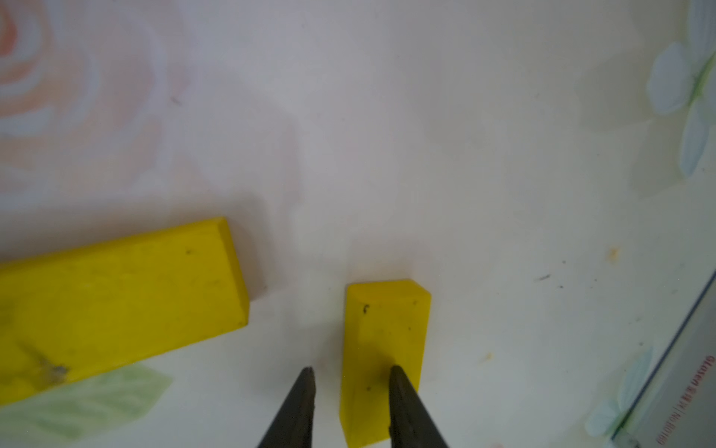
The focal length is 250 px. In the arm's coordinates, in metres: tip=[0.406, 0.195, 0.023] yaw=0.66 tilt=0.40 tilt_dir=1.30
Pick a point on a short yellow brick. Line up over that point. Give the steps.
Short yellow brick: pixel (383, 341)
Going straight down, the gripper lands at: (353, 377)
Offset right in the picture ≈ 0.009 m
Offset up in the picture ≈ 0.015 m
Picture right, in the arm's axes = (cos(yaw), sin(yaw)) = (cos(0.66), sin(0.66)) = (0.790, 0.613)
Picture up, in the arm's axes = (-sin(yaw), cos(yaw)) = (-0.613, 0.790)
Move = offset right × picture right + offset up × picture up = 0.009 × (0.790, 0.613) + 0.015 × (-0.613, 0.790) = (-0.002, 0.017) m
New position = tip + move = (0.406, 0.195) + (-0.002, 0.017) = (0.404, 0.212) m
Distance to move = √((-0.002)² + 0.017²) = 0.017 m
Already lined up (within 0.02 m)? 0.017 < 0.02, so yes
